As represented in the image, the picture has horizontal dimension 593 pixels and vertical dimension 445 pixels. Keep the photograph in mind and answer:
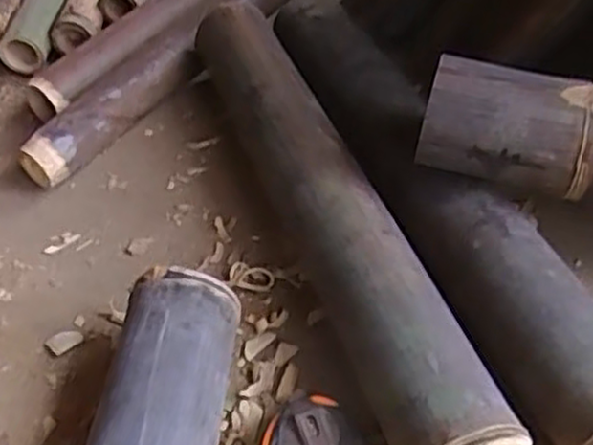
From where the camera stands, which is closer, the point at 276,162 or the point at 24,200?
the point at 276,162

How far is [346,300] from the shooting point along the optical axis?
51.2cm

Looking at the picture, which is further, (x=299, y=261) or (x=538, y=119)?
(x=299, y=261)

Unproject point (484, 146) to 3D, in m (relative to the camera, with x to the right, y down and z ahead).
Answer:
(0.125, -0.051, 0.500)

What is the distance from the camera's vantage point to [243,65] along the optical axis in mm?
693

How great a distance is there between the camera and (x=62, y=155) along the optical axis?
2.228 feet

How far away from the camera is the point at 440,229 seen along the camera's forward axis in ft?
1.747

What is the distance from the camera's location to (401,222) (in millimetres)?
562

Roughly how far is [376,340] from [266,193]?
19.4cm

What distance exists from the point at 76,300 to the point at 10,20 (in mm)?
375

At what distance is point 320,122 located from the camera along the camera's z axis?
2.017 feet

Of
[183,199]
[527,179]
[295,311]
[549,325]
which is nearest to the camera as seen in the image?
[549,325]

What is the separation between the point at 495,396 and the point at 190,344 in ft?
0.629

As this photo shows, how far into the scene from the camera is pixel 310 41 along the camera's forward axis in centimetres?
70.7

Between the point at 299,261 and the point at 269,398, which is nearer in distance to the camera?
the point at 269,398

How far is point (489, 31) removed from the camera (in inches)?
25.46

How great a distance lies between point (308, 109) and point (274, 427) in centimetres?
26.9

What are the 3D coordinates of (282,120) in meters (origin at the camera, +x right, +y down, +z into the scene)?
(-0.012, -0.085, 0.615)

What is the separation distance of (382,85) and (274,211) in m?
0.142

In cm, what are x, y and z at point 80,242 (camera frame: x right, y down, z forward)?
(-19.2, 1.8, 65.3)

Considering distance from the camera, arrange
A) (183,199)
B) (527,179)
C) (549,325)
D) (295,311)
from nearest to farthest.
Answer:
(549,325) < (527,179) < (295,311) < (183,199)

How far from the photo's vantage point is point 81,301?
608 mm

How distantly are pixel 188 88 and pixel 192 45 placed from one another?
1.85 inches
